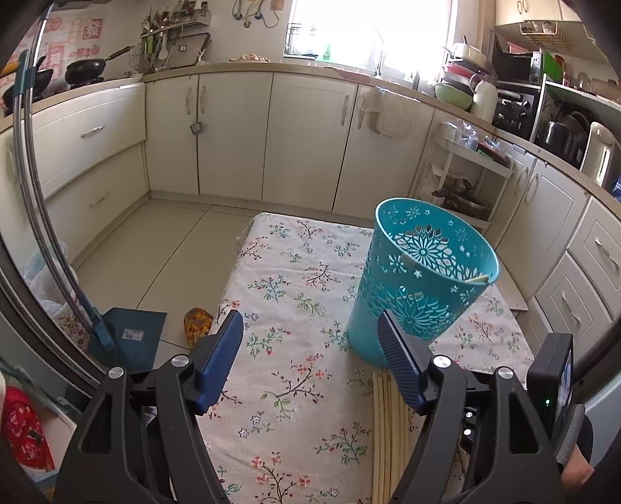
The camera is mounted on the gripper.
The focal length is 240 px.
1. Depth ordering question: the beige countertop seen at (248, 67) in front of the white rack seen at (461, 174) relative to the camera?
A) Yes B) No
A)
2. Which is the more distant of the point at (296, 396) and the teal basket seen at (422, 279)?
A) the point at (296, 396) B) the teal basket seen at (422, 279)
A)
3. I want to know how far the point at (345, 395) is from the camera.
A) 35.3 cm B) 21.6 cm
B)
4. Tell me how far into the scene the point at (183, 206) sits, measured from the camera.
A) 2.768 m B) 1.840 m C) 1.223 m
C)
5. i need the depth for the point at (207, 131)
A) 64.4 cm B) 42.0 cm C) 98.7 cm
C)
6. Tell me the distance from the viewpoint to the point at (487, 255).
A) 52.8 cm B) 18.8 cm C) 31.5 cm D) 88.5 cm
B)
